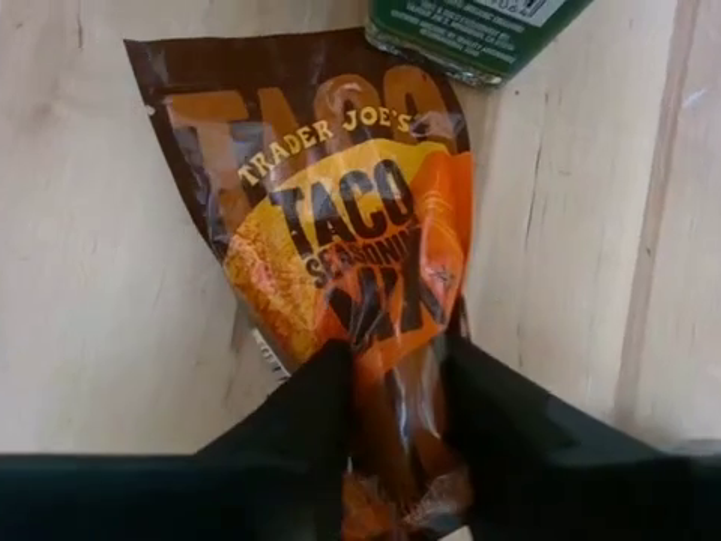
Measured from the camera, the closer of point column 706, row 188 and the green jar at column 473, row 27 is the green jar at column 473, row 27.
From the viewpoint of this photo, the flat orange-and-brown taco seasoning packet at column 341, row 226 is 10.4 cm away.
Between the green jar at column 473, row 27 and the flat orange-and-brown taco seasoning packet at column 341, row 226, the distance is 5.1 cm.
